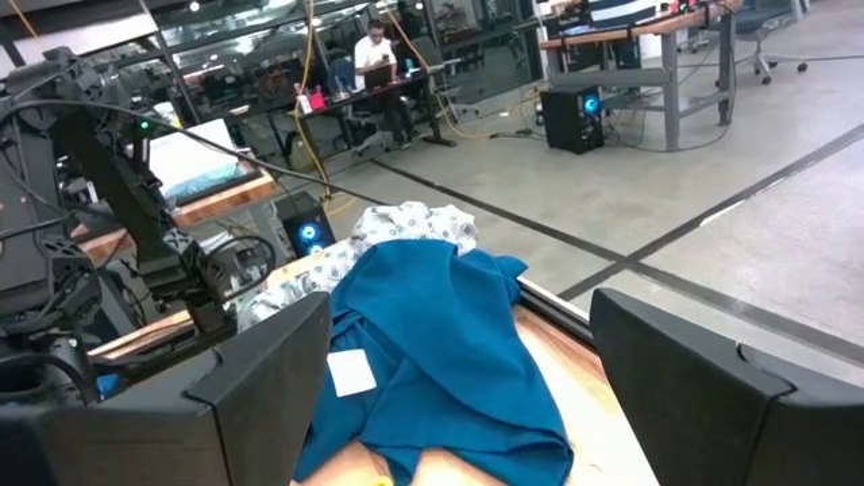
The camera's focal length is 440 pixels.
How much more must the gripper move forward for its fingers to be level with the blue cloth located at (461, 398)? Roughly is fine.
254 millimeters
Using the camera on my hand, how far up or down is the blue cloth located at (461, 398) from where I point? Roughly is fine.
down 238 millimeters
